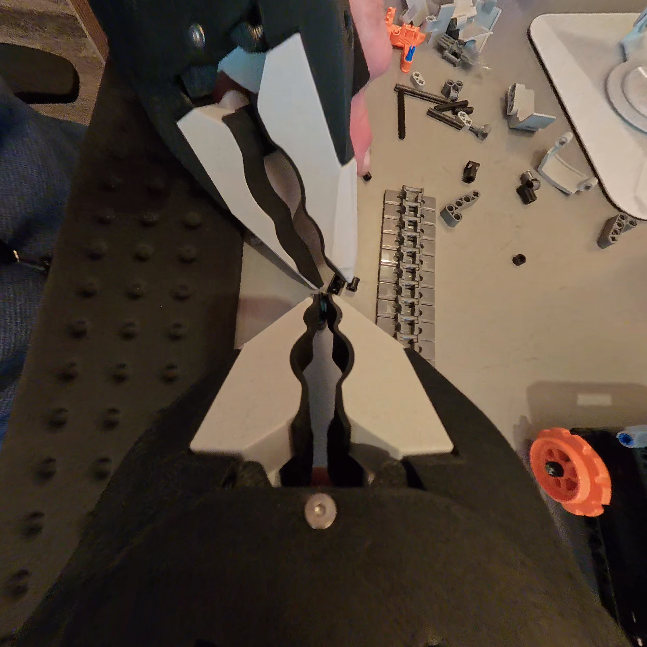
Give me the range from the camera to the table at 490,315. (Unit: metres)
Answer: 0.184 m.
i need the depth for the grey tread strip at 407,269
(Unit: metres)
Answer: 0.184 m.
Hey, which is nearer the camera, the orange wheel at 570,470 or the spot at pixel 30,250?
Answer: The orange wheel at 570,470.
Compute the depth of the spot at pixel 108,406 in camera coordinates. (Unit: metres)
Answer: 0.130 m.
